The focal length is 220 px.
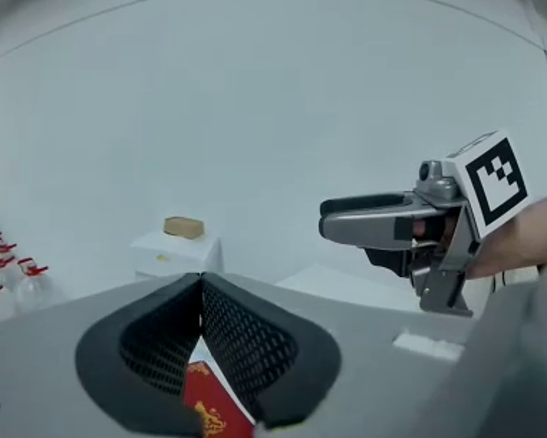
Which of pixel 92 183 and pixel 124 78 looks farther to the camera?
pixel 92 183

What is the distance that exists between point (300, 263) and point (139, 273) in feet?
2.28

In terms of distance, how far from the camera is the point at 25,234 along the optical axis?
95.2cm

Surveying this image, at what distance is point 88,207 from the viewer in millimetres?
938

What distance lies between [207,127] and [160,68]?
0.42 metres

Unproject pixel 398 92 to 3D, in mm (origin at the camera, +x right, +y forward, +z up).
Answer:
(634, 923, 551)

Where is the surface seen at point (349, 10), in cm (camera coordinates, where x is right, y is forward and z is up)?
(47.3, 81.4, 98.8)

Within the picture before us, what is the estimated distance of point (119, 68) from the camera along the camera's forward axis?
77.2cm

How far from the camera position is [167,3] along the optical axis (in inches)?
27.88

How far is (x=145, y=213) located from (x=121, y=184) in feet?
0.68

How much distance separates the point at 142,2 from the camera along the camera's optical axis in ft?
2.24

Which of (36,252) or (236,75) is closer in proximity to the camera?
(236,75)

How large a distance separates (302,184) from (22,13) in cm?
276.4

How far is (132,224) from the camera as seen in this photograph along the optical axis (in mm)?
974

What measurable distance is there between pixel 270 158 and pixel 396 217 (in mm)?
818

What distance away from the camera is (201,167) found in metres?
0.93

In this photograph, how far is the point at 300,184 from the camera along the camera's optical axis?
3.209 ft

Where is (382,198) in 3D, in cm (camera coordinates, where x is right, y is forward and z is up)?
(13.0, 26.4, 1.9)

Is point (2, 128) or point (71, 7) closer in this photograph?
point (71, 7)

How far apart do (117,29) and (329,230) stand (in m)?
1.49

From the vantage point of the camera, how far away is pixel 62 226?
0.95 meters
